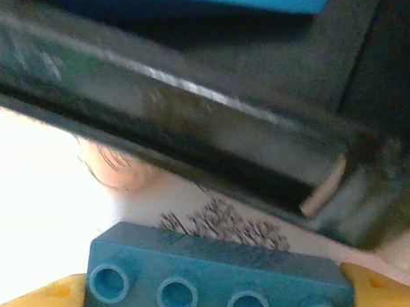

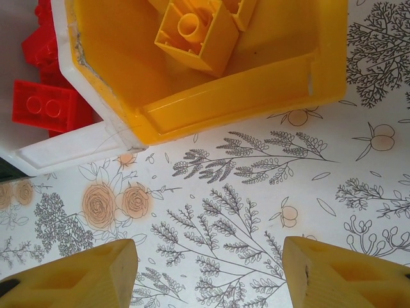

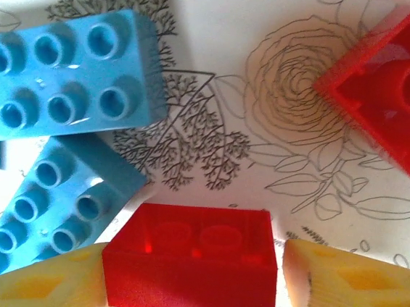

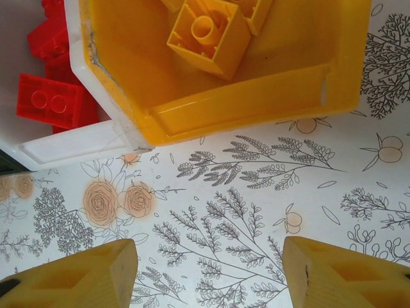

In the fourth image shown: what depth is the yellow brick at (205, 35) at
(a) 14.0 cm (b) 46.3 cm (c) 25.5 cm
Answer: a
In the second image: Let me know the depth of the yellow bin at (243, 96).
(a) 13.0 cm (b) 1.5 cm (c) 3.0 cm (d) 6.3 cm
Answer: a
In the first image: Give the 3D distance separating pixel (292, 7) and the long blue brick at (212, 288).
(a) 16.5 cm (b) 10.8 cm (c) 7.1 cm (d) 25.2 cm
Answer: c
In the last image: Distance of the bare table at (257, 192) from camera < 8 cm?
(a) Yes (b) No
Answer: b
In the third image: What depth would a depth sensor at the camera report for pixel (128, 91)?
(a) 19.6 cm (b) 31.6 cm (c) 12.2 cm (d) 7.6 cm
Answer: d
